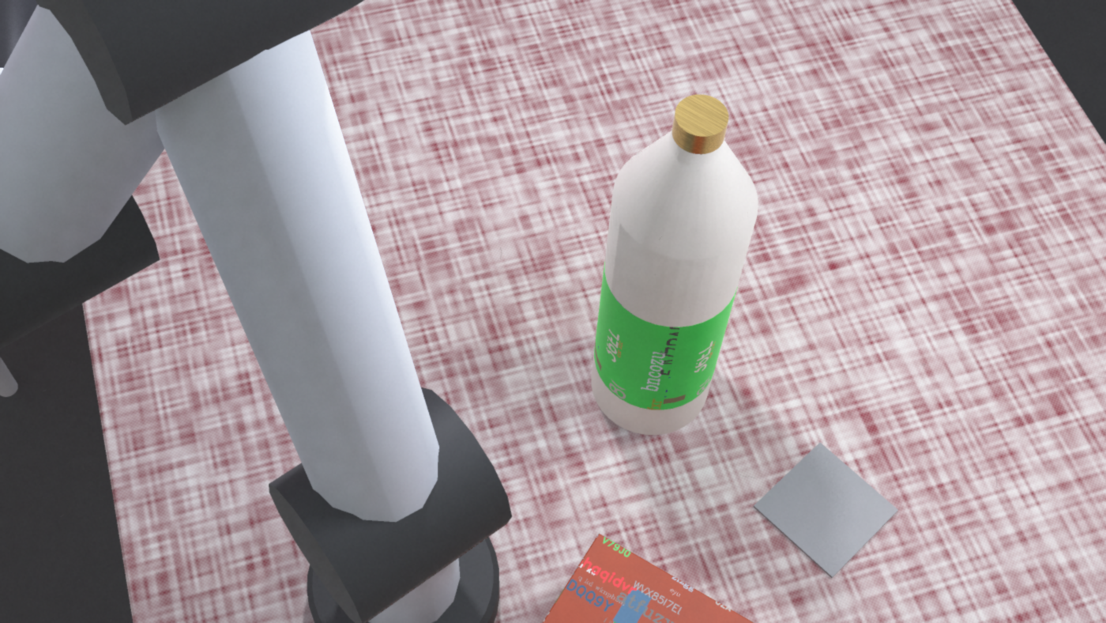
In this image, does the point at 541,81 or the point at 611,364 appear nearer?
the point at 611,364

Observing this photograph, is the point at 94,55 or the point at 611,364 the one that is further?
the point at 611,364

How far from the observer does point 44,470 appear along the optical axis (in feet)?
6.14

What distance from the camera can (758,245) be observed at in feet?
3.57

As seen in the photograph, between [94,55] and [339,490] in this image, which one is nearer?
[94,55]

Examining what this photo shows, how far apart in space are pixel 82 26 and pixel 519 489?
21.64 inches

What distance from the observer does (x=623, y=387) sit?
952 millimetres

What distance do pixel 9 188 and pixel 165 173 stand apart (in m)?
0.52

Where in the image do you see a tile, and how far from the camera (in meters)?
[825, 509], 0.970 meters

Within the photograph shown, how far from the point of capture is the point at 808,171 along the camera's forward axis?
113.0cm

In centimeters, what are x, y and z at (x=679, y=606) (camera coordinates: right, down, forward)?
(7.9, 18.5, 85.8)

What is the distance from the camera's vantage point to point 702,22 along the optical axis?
3.977 ft

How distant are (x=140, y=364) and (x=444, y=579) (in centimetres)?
32.1

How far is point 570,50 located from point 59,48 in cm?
69.7

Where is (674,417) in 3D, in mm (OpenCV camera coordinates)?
(87, 76, 980)

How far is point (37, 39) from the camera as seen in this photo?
547 millimetres

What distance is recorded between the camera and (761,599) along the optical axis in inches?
36.86

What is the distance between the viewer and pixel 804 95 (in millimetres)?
1172
